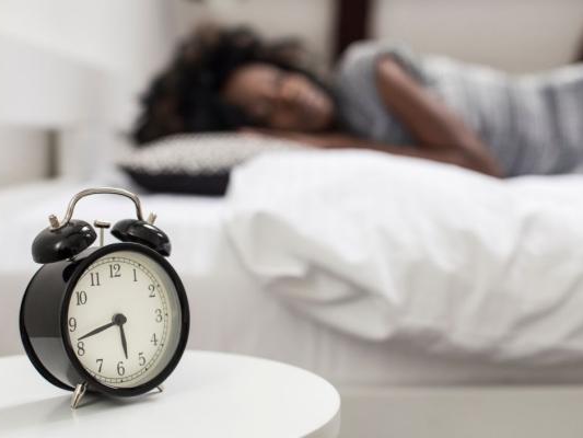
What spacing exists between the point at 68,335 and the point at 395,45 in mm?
1336

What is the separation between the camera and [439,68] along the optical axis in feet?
6.04

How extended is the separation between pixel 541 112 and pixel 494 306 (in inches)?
43.1

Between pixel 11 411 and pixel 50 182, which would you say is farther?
pixel 50 182

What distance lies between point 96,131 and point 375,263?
1.15m

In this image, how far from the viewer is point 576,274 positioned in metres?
0.85

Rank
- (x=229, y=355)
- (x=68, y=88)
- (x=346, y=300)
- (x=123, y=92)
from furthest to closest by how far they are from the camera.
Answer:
1. (x=123, y=92)
2. (x=68, y=88)
3. (x=346, y=300)
4. (x=229, y=355)

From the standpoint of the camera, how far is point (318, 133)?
1.83 metres

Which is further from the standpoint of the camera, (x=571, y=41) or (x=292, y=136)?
(x=571, y=41)

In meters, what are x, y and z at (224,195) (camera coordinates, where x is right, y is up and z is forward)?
(-0.12, 0.04, 1.23)

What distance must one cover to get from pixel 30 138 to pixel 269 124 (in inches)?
21.8

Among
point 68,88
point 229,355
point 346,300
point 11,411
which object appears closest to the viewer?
point 11,411

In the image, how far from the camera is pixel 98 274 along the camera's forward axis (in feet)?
1.90

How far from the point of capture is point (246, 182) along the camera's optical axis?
994mm

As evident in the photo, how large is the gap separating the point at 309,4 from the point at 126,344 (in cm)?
210

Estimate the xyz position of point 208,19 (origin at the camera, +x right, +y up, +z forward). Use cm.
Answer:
(-30, 71, 252)

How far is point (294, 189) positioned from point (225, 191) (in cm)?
34

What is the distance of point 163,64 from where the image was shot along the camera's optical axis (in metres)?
2.44

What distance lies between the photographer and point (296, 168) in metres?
0.99

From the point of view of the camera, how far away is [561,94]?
1.80m

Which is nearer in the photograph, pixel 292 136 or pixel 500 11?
pixel 292 136

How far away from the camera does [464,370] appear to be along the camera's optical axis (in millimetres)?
906

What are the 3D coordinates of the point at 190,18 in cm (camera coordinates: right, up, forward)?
(-37, 74, 259)
